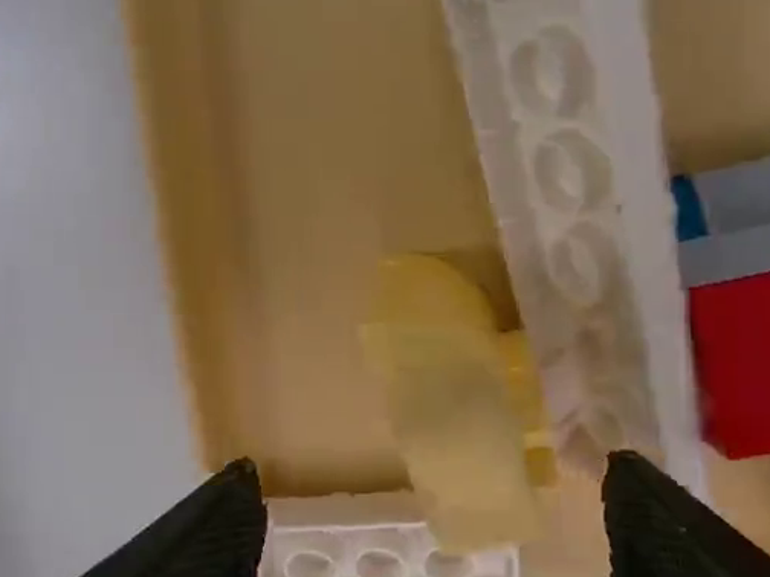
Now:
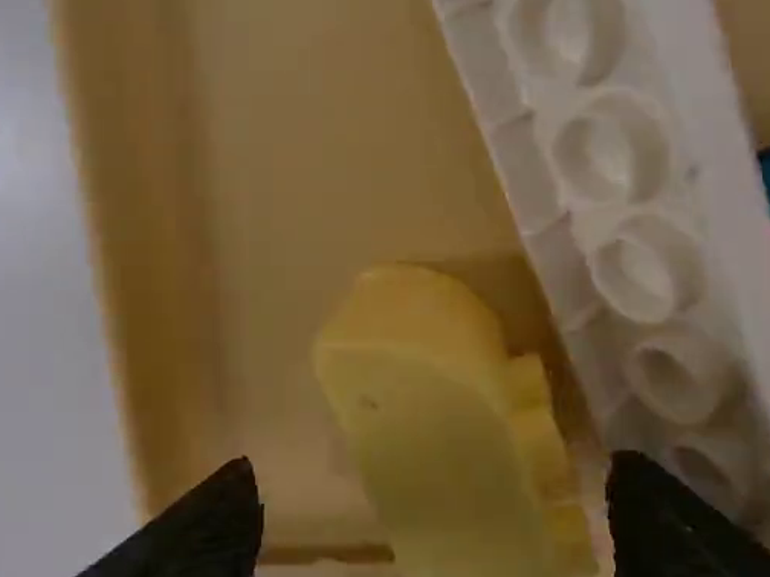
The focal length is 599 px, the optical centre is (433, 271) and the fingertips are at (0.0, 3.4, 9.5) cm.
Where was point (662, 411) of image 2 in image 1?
[585, 370]
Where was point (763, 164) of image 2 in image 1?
[675, 190]
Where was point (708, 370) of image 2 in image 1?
[617, 344]
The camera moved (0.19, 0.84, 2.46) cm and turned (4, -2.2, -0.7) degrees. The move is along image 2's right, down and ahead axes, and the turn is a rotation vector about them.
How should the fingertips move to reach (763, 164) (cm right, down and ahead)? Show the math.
Same point in image 1: (675, 190)
Lens distortion: small
Without the rotation = (675, 190) rotated by (-4, 2.2, 0.7) degrees = (701, 234)
Parallax in y = 234 - 164 = 70 px
Pixels from centre = 234 - 271 = -37 px
Depth = (focal length * move down - pixels from centre * move ahead) / parallax = (599 * 0.84 - (-37) * 2.46) / 70 = (503.16 - (-91.02)) / 70 = 594.18 / 70 = 8.5 cm
Right of the camera = (x - centre x) * depth / focal length = (763 - 433) * 8.5 / 599 = 4.7 cm
Down from the camera = (y - centre y) * depth / focal length = (164 - 271) * 8.5 / 599 = -1.5 cm
Offset = (right, down, depth) - fingertips = (4.7, -1.5, 8.5) - (0.0, 3.4, 9.5) = (4.7, -4.9, -1.0) cm
Between the fingers? no
